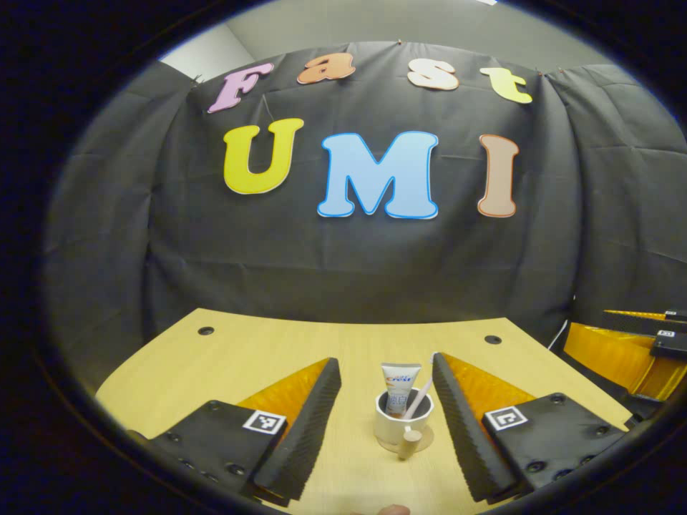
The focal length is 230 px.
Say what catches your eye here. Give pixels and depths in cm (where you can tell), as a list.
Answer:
- coaster (423,444)
- desk (248,357): 53.0 cm
- toothbrush (420,397)

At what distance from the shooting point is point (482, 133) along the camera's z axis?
0.595 meters

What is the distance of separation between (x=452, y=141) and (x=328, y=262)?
0.644 metres

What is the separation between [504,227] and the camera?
2.062ft

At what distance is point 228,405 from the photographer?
0.070 metres

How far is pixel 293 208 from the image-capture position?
2.488 ft

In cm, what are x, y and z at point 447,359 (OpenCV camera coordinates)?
(6.2, 7.2, 11.7)

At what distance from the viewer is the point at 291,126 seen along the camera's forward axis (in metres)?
0.692

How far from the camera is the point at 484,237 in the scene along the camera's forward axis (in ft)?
2.142

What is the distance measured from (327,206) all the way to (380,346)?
1.699 feet

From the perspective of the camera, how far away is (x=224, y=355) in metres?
0.522

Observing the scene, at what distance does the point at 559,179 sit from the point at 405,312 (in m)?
0.854

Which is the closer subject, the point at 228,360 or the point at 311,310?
the point at 228,360

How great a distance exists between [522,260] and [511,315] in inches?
10.02

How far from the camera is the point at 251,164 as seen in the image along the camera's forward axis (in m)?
0.741

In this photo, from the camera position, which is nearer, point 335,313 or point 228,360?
point 228,360

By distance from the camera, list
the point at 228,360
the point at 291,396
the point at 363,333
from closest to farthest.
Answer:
1. the point at 291,396
2. the point at 228,360
3. the point at 363,333

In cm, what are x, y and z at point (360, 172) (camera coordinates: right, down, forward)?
(4.6, -31.3, 69.8)
